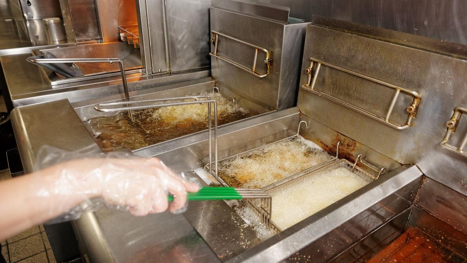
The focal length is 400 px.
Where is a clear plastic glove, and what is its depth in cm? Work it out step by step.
Position in the image: (110, 183)
Edge pixels: (37, 179), (197, 190)
Size in the image = √((197 − 37)² + (190 − 179)²) = 160 px
True size ≈ 24.0 cm
Distance from the camera = focal length × true size ÷ size in the image = 400 × 24.0 ÷ 160 = 60.0 cm
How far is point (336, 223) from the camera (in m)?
0.770
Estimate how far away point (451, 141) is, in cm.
82.9
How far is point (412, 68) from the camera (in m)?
0.854
